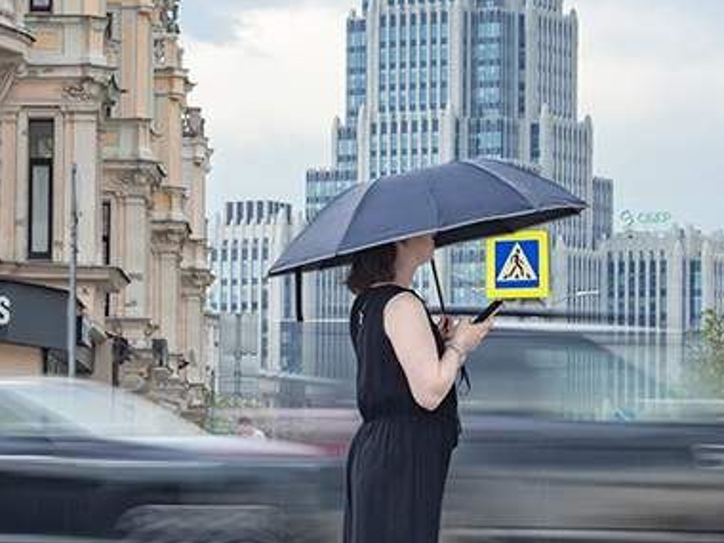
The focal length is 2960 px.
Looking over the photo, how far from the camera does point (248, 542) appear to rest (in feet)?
65.4

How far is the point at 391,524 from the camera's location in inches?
382

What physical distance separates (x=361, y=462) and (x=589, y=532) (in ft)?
30.5

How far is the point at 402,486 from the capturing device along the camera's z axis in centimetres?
968

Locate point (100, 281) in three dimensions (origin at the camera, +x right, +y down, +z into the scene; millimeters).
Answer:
(-4505, 165, 51119)

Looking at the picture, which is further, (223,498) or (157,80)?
(157,80)

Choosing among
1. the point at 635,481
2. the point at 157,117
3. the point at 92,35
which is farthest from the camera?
the point at 157,117

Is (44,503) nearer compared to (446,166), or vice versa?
(446,166)

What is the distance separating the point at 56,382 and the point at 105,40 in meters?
33.7

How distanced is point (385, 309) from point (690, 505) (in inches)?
378

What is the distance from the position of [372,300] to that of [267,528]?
34.1 ft

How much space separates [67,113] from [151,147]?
19608 millimetres

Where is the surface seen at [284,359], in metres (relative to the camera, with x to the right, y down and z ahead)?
(-0.59, 0.67, 22.60)

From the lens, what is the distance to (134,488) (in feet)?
65.1

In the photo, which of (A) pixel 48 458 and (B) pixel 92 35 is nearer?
(A) pixel 48 458

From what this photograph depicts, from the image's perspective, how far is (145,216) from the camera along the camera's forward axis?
67.0 m

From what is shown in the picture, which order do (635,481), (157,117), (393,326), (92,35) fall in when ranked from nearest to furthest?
(393,326)
(635,481)
(92,35)
(157,117)

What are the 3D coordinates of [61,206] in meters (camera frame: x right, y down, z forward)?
(-5.06, -1.09, 50.18)

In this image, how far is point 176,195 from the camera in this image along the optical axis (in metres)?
78.5

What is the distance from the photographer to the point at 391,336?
9.54 meters

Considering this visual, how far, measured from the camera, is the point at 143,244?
220 feet

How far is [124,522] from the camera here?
778 inches

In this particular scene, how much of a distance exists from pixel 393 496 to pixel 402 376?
1.31 feet
